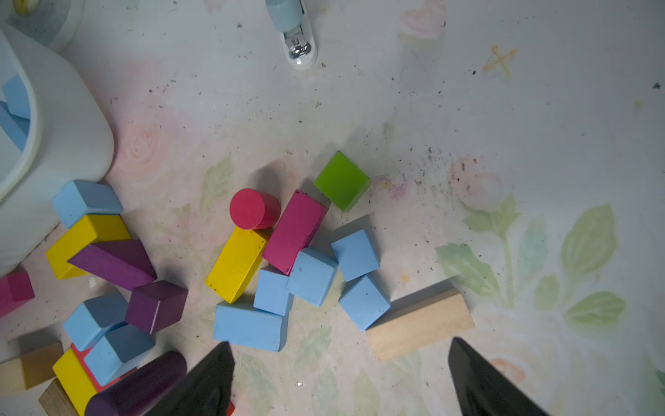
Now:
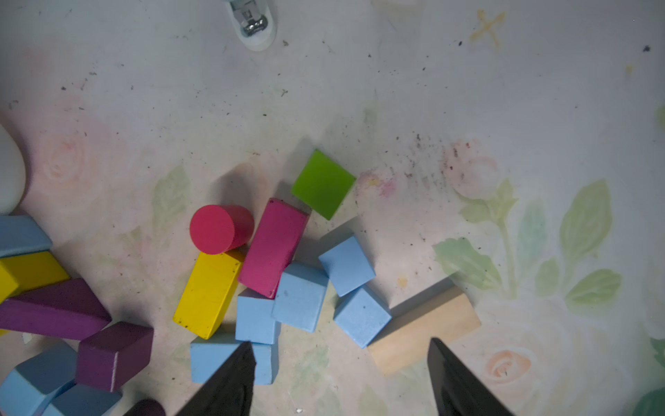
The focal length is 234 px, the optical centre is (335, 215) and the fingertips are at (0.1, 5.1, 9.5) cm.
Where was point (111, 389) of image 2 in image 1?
[150, 331]
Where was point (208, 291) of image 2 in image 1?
[236, 262]
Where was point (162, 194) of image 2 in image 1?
[211, 179]
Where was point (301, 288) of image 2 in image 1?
[313, 267]
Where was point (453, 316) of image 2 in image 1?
[448, 314]
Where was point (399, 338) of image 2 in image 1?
[396, 328]
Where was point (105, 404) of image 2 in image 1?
[141, 347]
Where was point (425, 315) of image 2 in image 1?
[421, 309]
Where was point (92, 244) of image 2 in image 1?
[152, 214]
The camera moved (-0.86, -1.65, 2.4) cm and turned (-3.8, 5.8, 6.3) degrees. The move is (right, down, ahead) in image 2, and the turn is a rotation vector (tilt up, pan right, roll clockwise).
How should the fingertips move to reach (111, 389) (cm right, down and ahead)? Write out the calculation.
In image 1: (150, 331)
Lens distortion: small
With the camera's turn undone = (150, 331) rotated by (3.8, -5.8, -6.3) degrees = (130, 343)
Shift in y = 343 − 389 = -46 px
Pixels from centre = 343 − 215 = 128 px
Depth = (focal length × move down − pixels from centre × move ahead) / shift = (234 × (-1.65) − 128 × 2.4) / (-46) = (-386.1 − 307.2) / (-46) = -693.3 / (-46) = 15.1 cm
Right of the camera ≈ -14.6 cm
Down from the camera ≈ 10.5 cm
From the fingertips = (right, down, depth) − fingertips = (-14.6, 10.5, 15.1) − (0.1, 5.1, 9.5) = (-14.7, 5.4, 5.6) cm
Between the fingers? no
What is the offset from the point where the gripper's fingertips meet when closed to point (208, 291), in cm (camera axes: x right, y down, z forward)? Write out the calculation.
In image 1: (236, 262)
Lens distortion: small
With the camera's turn undone = (236, 262) rotated by (3.8, -5.8, -6.3) degrees = (214, 260)
Shift in y = 260 − 291 = -31 px
Pixels from centre = 260 − 215 = 45 px
Depth = (focal length × move down − pixels from centre × move ahead) / shift = (234 × (-1.65) − 45 × 2.4) / (-31) = (-386.1 − 108) / (-31) = -494.1 / (-31) = 15.9 cm
Right of the camera ≈ -8.7 cm
Down from the camera ≈ 4.8 cm
From the fingertips = (right, down, depth) − fingertips = (-8.7, 4.8, 15.9) − (0.1, 5.1, 9.5) = (-8.8, -0.3, 6.4) cm
Between the fingers? no
